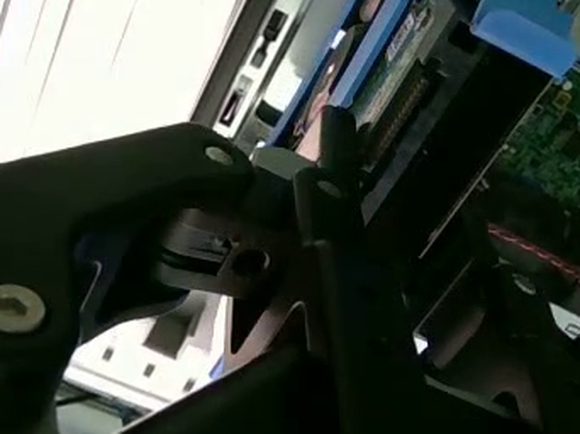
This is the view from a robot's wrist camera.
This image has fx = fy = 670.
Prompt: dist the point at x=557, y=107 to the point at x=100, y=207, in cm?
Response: About 42.4 cm, straight-line.

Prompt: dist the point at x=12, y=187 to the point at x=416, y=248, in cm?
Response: About 7.9 cm, straight-line.

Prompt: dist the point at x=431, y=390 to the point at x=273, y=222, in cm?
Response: About 4.1 cm, straight-line.

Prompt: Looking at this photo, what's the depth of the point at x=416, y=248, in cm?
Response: Estimated at 13.6 cm.

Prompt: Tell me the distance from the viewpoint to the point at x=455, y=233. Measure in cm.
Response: 13.4 cm.

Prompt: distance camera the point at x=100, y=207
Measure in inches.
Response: Close to 3.5 in.

